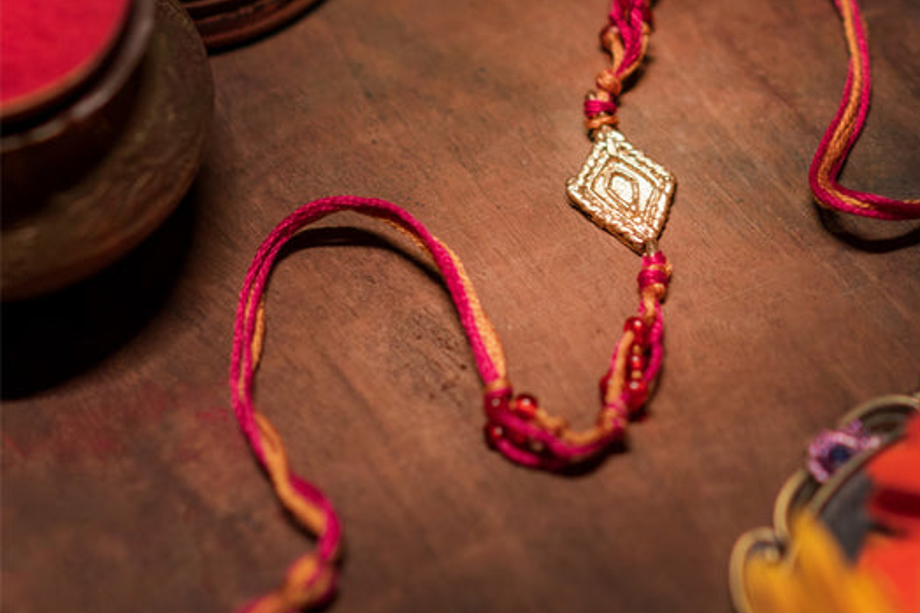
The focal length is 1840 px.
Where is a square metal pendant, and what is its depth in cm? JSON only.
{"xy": [624, 190], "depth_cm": 31.7}
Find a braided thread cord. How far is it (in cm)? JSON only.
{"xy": [634, 359], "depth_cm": 29.9}
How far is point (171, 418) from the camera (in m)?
0.298
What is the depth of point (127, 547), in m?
0.287
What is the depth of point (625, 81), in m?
0.331
